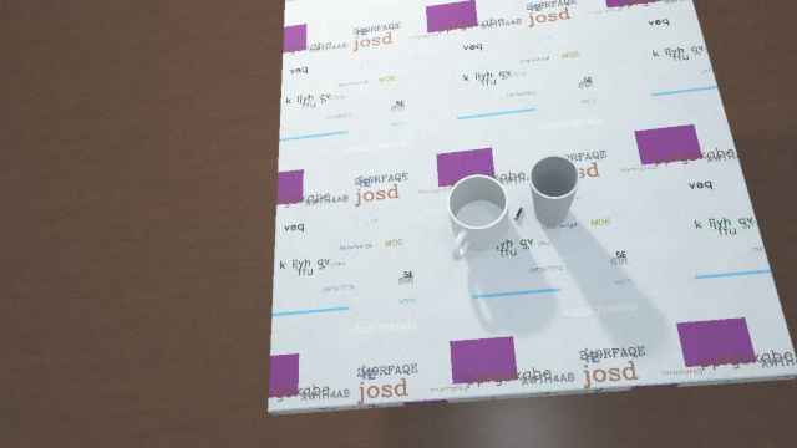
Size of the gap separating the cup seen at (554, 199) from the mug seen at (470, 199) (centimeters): 3.3 centimeters
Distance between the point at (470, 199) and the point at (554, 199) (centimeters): 16.0 centimeters
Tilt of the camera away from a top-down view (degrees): 27°
